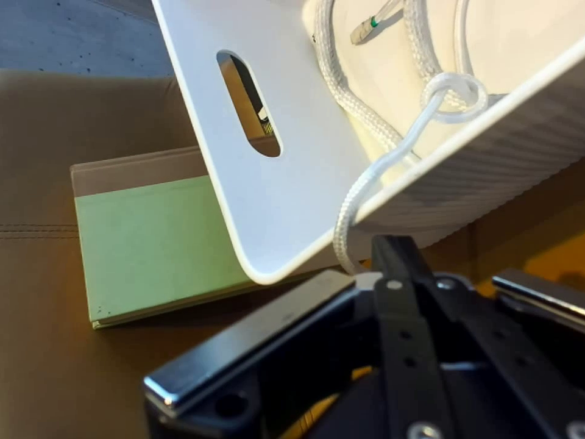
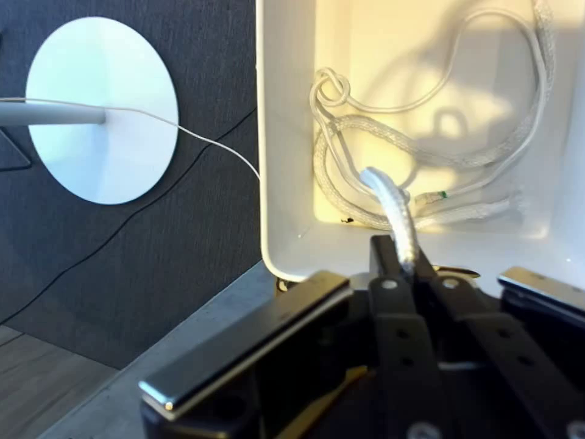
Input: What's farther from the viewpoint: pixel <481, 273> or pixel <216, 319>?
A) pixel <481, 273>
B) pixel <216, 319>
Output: B
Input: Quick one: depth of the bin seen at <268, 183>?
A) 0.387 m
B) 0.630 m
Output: A
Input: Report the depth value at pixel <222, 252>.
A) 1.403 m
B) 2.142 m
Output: A
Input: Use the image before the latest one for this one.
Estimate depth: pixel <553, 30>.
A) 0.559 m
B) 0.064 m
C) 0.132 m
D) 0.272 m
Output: D
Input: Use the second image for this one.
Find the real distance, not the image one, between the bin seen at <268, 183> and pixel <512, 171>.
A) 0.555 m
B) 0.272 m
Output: B
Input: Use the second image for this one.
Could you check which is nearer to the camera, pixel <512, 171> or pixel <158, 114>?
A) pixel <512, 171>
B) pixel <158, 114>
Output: A
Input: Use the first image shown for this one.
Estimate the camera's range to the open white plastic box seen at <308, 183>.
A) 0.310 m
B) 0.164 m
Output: A
